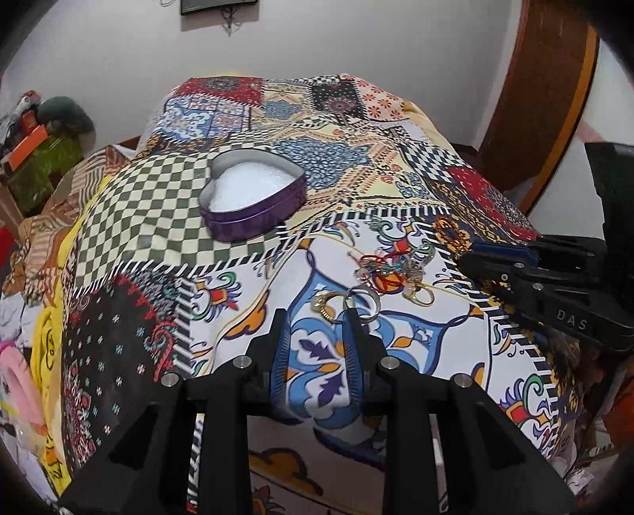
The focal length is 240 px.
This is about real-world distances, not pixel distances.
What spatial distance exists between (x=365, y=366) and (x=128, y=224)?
23.2cm

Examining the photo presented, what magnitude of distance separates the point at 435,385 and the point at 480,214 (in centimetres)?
26.7

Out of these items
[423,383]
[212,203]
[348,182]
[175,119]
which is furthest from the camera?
[175,119]

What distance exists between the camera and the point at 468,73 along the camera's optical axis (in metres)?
1.172

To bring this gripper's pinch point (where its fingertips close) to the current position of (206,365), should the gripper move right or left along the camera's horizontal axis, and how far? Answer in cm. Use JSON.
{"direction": "left", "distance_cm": 6.6}

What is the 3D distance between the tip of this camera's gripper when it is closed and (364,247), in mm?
63

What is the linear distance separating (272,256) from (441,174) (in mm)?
270

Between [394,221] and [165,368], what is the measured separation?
0.197 meters

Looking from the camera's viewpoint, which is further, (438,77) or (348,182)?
(438,77)

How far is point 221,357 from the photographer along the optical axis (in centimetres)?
12.0

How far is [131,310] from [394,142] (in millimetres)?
342

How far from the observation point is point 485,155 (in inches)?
62.51

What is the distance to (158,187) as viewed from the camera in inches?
8.66

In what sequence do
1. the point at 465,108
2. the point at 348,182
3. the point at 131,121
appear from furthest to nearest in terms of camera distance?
the point at 465,108
the point at 131,121
the point at 348,182

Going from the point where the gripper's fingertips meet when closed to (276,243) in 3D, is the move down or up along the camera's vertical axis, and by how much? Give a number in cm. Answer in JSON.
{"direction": "up", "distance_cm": 4.4}

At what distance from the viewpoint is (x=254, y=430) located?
8.4 cm

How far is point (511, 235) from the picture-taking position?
22.1 cm

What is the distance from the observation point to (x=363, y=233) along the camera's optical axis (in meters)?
0.175

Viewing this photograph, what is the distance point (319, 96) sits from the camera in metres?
0.609

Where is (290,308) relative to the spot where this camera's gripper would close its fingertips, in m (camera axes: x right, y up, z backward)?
(-0.015, 0.005, -0.002)

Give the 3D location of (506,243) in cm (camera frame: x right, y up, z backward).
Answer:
(20.3, 1.3, -20.3)

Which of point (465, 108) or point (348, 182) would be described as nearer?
point (348, 182)

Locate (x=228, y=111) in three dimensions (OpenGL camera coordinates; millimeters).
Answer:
(-202, 327, -460)

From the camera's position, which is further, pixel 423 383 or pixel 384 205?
pixel 384 205

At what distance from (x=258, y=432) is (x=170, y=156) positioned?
0.308m

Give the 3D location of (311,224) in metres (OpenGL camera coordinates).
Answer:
(-0.005, 0.024, -0.191)

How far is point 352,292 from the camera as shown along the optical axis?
14.1 cm
